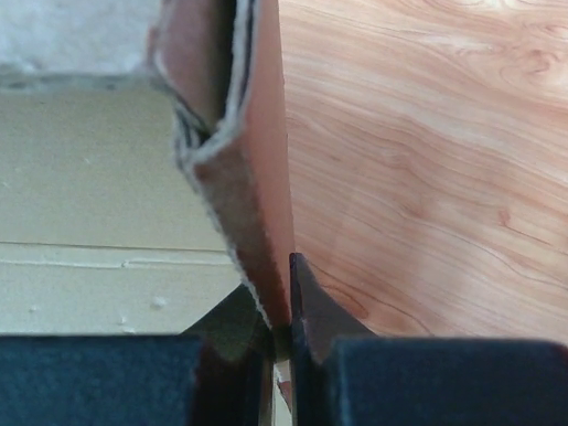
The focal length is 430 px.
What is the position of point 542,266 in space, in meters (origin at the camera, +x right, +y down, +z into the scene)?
(0.115, 0.024, 0.189)

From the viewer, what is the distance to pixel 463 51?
20.8 cm

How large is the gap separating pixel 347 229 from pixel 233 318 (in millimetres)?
127

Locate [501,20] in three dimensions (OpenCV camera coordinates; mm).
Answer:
(106, -94, 205)

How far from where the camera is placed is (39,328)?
0.705 ft

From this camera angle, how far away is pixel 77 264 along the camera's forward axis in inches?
8.23

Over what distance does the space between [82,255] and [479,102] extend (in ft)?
0.68

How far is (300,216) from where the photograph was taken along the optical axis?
21.7 cm

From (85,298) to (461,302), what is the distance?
179 millimetres

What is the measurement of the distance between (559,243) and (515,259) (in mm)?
20

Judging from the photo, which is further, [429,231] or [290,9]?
[290,9]

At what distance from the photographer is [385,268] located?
0.20 m

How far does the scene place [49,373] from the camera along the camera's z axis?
3.4cm

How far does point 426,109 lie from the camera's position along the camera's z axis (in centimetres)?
20.9

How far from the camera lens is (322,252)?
0.696ft

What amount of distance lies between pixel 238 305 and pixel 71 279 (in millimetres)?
146

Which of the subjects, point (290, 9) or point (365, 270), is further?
point (290, 9)

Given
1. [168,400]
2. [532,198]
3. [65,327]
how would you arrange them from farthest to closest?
[65,327] > [532,198] > [168,400]

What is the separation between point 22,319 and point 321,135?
0.18 m

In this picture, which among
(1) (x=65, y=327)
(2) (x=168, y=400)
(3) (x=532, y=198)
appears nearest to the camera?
(2) (x=168, y=400)

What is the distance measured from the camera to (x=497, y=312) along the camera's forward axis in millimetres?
191

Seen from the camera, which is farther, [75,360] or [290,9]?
[290,9]

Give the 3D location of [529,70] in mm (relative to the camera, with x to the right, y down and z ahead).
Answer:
(117, -68, 200)
